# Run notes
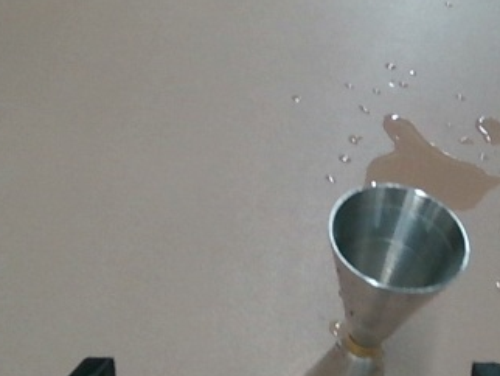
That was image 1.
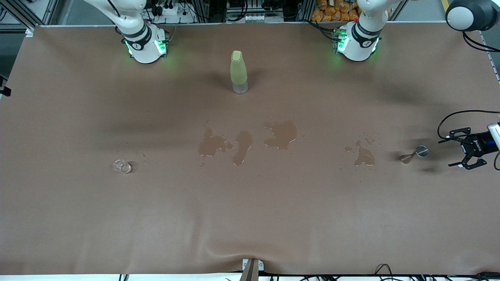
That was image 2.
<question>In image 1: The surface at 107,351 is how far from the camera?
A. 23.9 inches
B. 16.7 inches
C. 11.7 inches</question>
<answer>C. 11.7 inches</answer>
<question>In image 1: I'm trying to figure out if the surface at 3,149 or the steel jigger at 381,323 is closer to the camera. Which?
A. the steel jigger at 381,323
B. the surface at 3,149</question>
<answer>A. the steel jigger at 381,323</answer>
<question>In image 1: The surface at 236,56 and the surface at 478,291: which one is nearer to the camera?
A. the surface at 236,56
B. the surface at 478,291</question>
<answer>B. the surface at 478,291</answer>
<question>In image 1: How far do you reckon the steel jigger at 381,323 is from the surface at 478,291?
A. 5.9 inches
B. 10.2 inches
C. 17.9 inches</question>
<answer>A. 5.9 inches</answer>
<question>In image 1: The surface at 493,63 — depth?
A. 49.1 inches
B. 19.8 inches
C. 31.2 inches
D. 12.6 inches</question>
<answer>B. 19.8 inches</answer>
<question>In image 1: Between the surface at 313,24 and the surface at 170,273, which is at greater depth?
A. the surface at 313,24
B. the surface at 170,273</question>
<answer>A. the surface at 313,24</answer>
